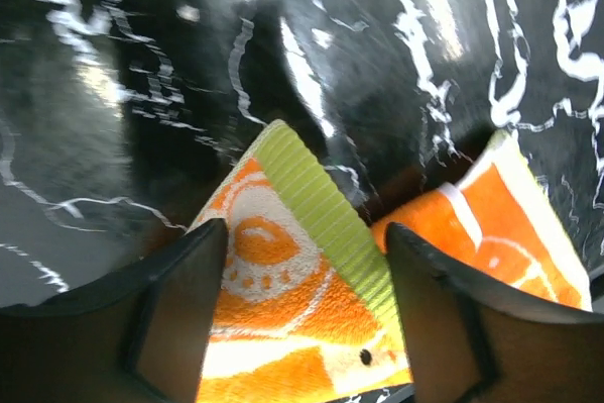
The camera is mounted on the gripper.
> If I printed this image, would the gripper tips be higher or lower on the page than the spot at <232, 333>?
higher
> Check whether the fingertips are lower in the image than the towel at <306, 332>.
no
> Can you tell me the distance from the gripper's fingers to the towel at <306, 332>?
41 millimetres
